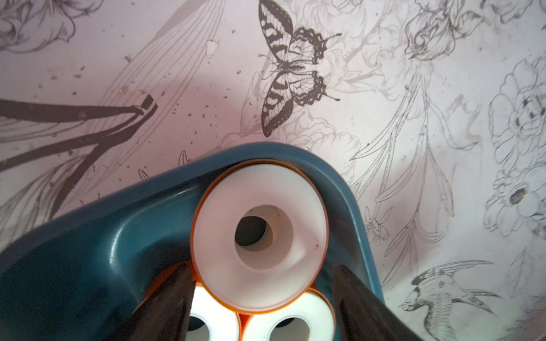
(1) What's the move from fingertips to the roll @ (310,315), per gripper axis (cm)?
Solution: right: 3.2; down: 5.7; forward: 1.2
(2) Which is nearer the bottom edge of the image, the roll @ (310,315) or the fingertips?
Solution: the roll @ (310,315)
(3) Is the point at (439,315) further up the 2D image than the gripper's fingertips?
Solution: no
